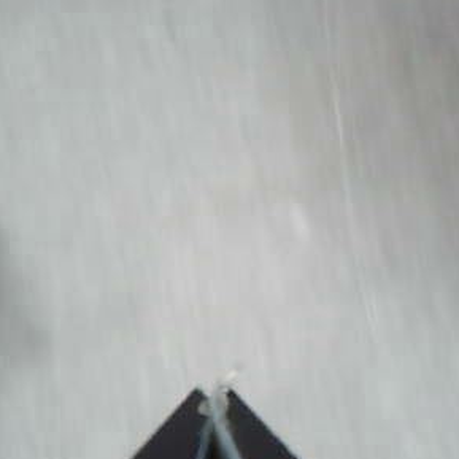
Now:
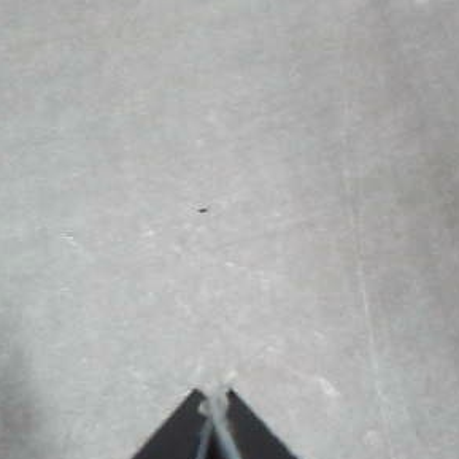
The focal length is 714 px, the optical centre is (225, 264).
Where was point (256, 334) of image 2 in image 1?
[233, 162]
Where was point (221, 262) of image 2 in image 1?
[196, 84]
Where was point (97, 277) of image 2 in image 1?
[60, 100]
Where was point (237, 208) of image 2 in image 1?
[213, 23]
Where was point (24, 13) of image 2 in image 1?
out of view
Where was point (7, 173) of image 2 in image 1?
out of view
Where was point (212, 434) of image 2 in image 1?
on the gripper
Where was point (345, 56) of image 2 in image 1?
out of view
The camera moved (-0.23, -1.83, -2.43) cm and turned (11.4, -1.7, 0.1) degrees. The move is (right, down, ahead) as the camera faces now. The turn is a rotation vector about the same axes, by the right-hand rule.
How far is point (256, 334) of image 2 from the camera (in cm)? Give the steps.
In image 1: (233, 162)
Lens distortion: small
With the camera's turn undone = (233, 162) rotated by (-11.4, 1.7, -0.1) degrees = (254, 305)
Shift in y = 305 - 334 = -29 px
Pixels from centre = 305 - 264 = 41 px
Depth = (focal length × move down - pixels from centre × move ahead) / shift = (714 × (-1.83) - 41 × (-2.43)) / (-29) = (-1306.62 - (-99.63)) / (-29) = -1206.99 / (-29) = 41.6 cm
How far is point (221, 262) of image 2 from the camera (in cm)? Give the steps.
In image 1: (196, 84)
Lens distortion: small
With the camera's turn undone = (196, 84) rotated by (-11.4, 1.7, -0.1) degrees = (218, 230)
Shift in y = 230 - 262 = -32 px
Pixels from centre = 230 - 264 = -34 px
Depth = (focal length × move down - pixels from centre × move ahead) / shift = (714 × (-1.83) - (-34) × (-2.43)) / (-32) = (-1306.62 - 82.62) / (-32) = -1389.24 / (-32) = 43.4 cm
